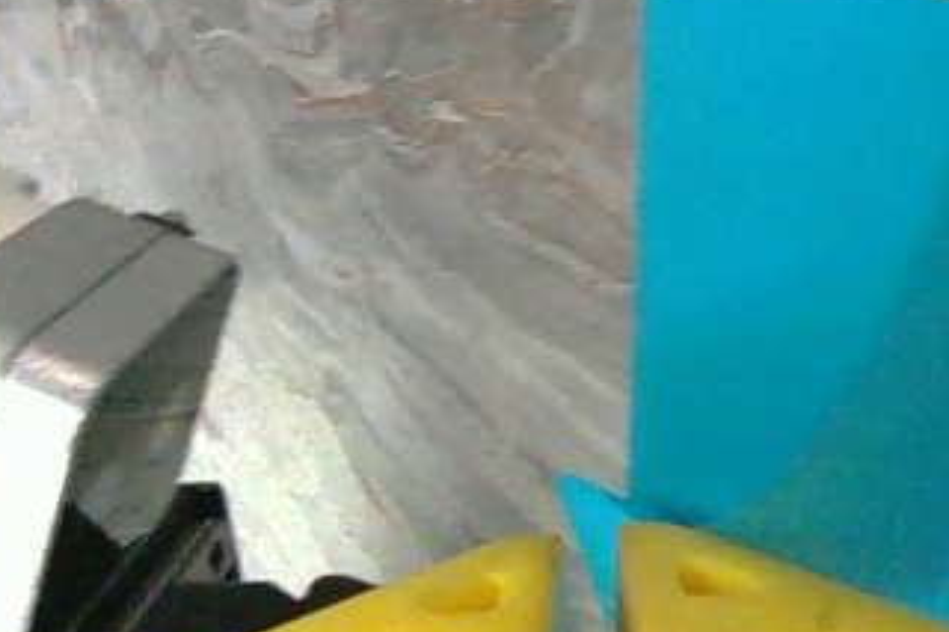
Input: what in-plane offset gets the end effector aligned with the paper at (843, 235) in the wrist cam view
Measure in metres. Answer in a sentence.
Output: The offset is 0.028 m right and 0.010 m up.
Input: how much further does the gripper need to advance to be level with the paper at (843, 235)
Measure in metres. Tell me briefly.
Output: About 0.040 m.
